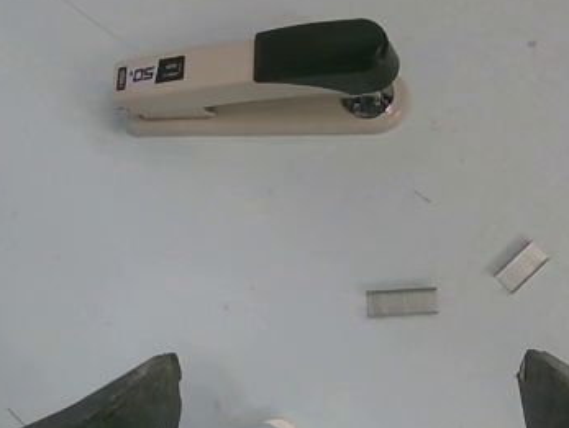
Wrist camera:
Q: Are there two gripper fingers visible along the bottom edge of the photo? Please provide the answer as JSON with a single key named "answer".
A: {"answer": "yes"}
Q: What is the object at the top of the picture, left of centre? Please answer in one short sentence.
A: It is a beige stapler with a dark cap.
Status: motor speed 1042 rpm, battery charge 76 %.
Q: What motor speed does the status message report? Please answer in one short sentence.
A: The reported motor speed is 1042 rpm.
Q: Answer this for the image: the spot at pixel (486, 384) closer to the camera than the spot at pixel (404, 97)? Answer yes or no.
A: Yes
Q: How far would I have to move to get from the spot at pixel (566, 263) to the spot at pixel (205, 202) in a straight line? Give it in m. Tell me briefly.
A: It's about 0.190 m.
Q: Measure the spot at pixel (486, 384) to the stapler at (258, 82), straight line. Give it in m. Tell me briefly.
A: 0.181 m or so.
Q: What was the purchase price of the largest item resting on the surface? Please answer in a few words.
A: Cannot tell from the photo.
